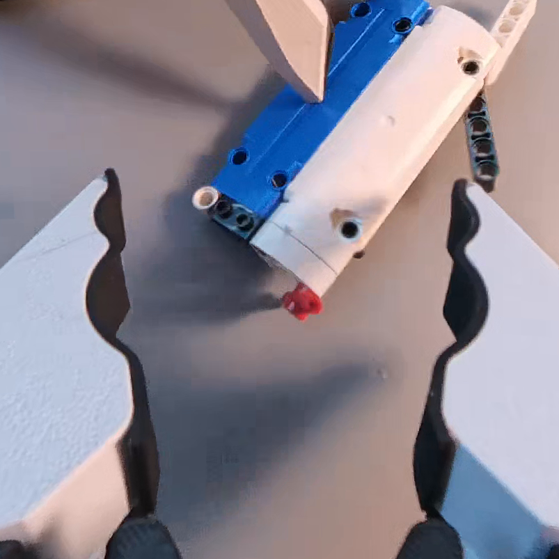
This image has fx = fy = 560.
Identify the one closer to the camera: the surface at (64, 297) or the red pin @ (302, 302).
the surface at (64, 297)

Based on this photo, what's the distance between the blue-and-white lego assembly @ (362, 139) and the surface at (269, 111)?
1.3 inches

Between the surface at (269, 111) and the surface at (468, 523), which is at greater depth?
the surface at (269, 111)

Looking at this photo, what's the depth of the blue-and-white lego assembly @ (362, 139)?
6.2 inches

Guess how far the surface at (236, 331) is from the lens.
6.6 inches

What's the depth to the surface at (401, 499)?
6.5 inches

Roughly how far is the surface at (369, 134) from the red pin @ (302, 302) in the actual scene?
2.1 inches

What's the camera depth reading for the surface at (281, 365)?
6.6 inches

